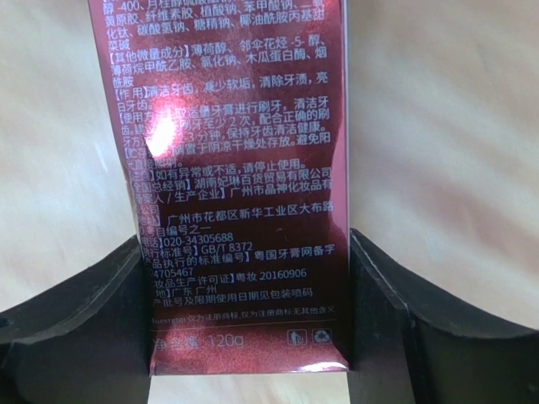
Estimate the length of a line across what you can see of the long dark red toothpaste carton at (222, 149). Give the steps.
Actual size: about 5.5 cm
Endpoints: (117, 151), (347, 147)
Apparent size = sqrt((347 - 117)^2 + (151 - 147)^2) = 230 px
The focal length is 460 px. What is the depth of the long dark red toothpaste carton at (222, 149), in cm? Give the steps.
Distance = focal length * actual size / apparent size = 460 * 5.5 / 230 = 11.0 cm
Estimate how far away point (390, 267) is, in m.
0.104
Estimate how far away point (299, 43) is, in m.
0.103
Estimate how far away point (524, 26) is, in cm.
13.8
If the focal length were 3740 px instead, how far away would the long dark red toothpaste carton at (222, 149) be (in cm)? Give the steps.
Distance = focal length * actual size / apparent size = 3740 * 5.5 / 230 = 89.4 cm
